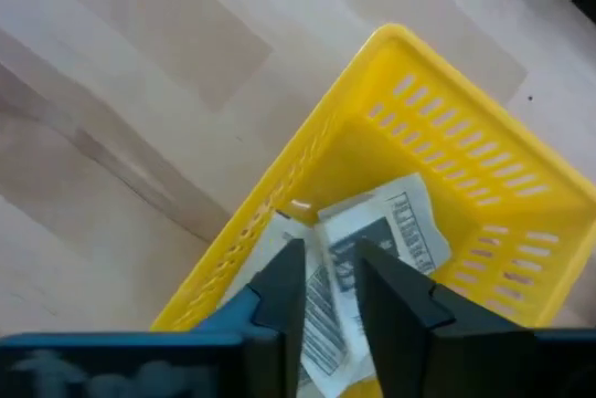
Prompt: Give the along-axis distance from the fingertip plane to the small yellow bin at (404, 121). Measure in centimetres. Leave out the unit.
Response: 6.6

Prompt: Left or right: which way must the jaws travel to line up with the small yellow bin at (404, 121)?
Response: right

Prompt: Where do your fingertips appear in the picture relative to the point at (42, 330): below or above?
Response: above

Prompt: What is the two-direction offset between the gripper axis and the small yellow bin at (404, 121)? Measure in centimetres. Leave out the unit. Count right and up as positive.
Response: (3.4, 3.1)

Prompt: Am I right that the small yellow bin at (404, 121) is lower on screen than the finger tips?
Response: no

